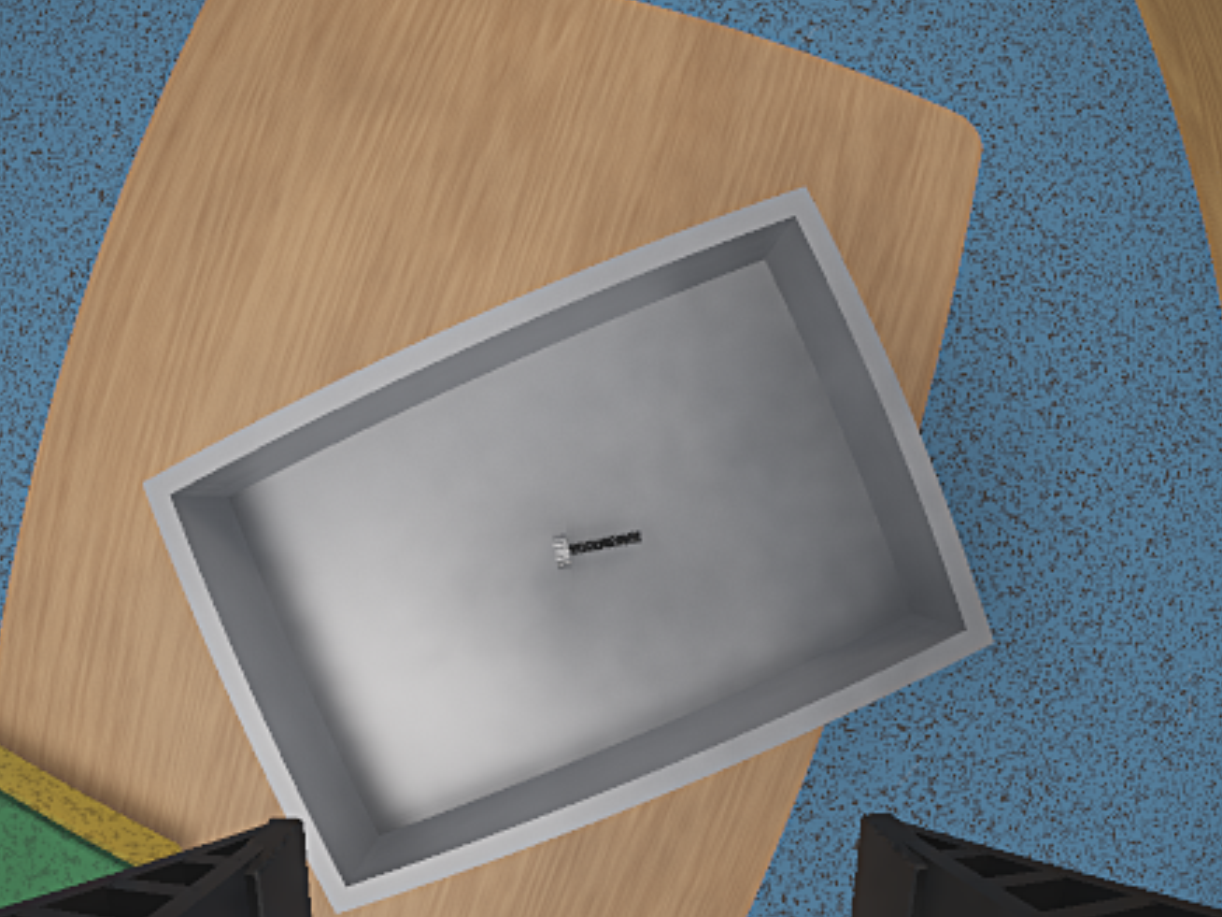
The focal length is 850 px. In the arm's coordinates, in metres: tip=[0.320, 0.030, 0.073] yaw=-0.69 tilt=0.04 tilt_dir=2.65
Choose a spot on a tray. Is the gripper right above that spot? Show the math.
Tray: pixel (618, 660)
Spot straight below the gripper: (585, 718)
Offset right in the picture: about 0.010 m
Offset up in the picture: about 0.018 m
Picture right, in the arm's axes = (cos(yaw), sin(yaw)) = (cos(-0.69), sin(-0.69)) = (0.771, -0.637)
Picture up, in the arm's axes = (-sin(yaw), cos(yaw)) = (0.637, 0.771)
Move = offset right * picture right + offset up * picture up = 0.010 * (0.771, -0.637) + 0.018 * (0.637, 0.771) = (0.019, 0.008) m
Goal = tip + move = (0.320, 0.030) + (0.019, 0.008) = (0.339, 0.038) m
Length of the move = sqrt(0.019^2 + 0.008^2) = 0.021 m
Lined up (within 0.02 m)? 0.021 >= 0.02, so no
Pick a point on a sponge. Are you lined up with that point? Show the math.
Sponge: pixel (15, 831)
Spot straight below the gripper: (585, 718)
Offset right in the picture: about -0.185 m
Offset up in the picture: about -0.040 m
Picture right, in the arm's axes = (cos(yaw), sin(yaw)) = (cos(-0.69), sin(-0.69)) = (0.771, -0.637)
Picture up, in the arm's axes = (-sin(yaw), cos(yaw)) = (0.637, 0.771)
Move = offset right * picture right + offset up * picture up = -0.185 * (0.771, -0.637) + (-0.040) * (0.637, 0.771) = (-0.168, 0.087) m
Goal = tip + move = (0.320, 0.030) + (-0.168, 0.087) = (0.152, 0.117) m
Length of the move = sqrt((-0.168)^2 + 0.087^2) = 0.189 m
Lined up (within 0.02 m)? 0.189 >= 0.02, so no
